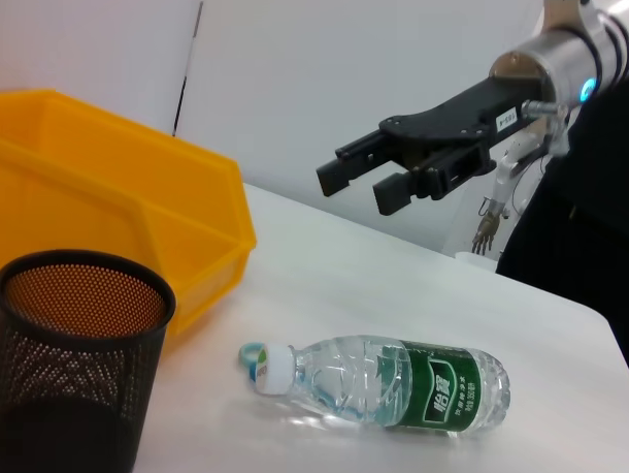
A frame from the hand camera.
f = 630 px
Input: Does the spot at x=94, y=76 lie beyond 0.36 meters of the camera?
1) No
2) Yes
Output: 2) Yes
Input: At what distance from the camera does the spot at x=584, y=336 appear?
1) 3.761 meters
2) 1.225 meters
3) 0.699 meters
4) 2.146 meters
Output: 3) 0.699 meters
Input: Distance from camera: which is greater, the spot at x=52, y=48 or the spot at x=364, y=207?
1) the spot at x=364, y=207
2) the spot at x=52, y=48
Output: 1) the spot at x=364, y=207
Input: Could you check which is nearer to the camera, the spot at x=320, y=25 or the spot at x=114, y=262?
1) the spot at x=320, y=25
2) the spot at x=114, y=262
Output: 2) the spot at x=114, y=262
